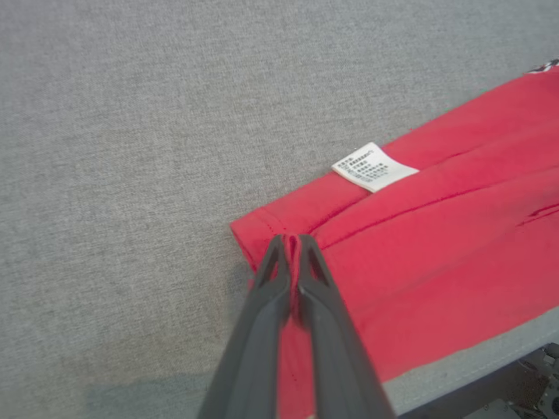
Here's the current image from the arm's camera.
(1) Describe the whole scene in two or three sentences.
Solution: A piece of red fabric, which looks like a garment, lies on a grey textured surface with a small white label showing at its edge. The grey fingers of a gripper reach in from the bottom and pinch part of the fabric. A dark area with some clutter is visible in the bottom right corner.
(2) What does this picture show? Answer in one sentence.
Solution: A gripper is pinching a red piece of cloth with a white label on a grey surface.
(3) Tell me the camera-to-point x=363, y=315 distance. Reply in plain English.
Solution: That's 13.2 cm.
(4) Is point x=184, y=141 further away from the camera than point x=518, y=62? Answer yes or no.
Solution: no
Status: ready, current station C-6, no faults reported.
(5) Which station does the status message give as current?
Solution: C-6
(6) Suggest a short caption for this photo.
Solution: Gripper pinching red fabric
